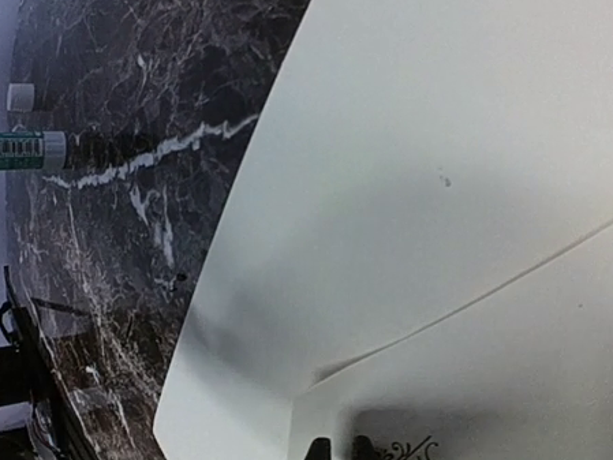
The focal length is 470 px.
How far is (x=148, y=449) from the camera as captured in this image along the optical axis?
7.91 inches

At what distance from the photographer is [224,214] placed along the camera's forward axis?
12.9 cm

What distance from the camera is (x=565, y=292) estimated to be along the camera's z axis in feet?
0.207

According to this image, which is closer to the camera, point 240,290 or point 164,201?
point 240,290

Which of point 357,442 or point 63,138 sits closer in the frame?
point 357,442

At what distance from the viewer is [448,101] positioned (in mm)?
76

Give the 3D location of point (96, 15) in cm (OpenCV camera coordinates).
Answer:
(-11.3, -11.2, 21.4)

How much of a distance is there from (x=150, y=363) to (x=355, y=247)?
126 mm

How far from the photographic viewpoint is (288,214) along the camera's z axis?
108 millimetres

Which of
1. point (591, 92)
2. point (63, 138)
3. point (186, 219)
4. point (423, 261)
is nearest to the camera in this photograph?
point (591, 92)

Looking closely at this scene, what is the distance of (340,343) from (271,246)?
30mm

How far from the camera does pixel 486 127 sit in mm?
71

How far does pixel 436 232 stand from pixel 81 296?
0.237 metres

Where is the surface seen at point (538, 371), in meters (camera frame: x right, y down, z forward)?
(0.037, 0.023, 0.067)

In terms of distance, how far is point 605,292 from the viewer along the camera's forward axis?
59 millimetres

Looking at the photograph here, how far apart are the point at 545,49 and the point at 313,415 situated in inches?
3.63

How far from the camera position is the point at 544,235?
0.215 feet

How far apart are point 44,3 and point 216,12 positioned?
1.036ft

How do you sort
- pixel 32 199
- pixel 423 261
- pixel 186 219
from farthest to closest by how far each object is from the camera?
pixel 32 199 > pixel 186 219 > pixel 423 261

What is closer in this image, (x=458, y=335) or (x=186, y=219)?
(x=458, y=335)

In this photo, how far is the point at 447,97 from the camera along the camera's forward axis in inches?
2.99

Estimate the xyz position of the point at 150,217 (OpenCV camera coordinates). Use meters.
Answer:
(-0.058, -0.004, 0.168)

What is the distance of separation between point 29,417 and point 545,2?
2.642ft
